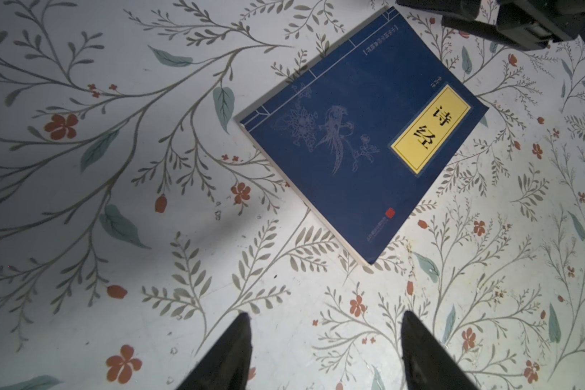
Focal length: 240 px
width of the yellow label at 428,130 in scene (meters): 0.031
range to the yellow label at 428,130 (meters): 0.211
